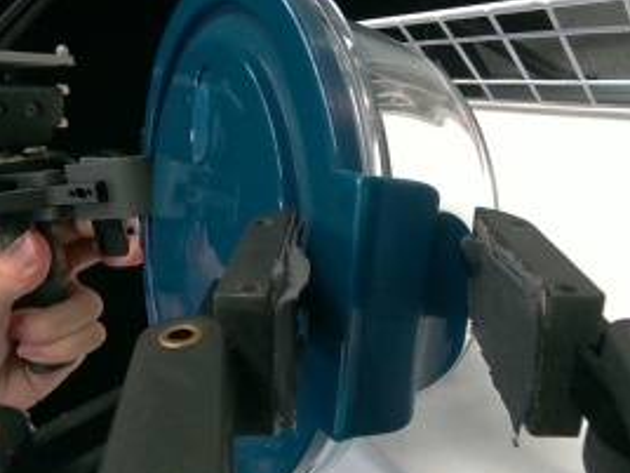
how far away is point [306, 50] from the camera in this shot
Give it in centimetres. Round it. ~10 cm
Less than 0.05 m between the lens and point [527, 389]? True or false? False
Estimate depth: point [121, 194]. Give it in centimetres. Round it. ~20 cm
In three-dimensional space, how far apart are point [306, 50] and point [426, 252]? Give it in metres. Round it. ~0.04 m
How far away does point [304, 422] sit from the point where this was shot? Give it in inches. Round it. ~4 in
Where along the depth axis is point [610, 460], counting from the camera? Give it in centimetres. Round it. ~6 cm
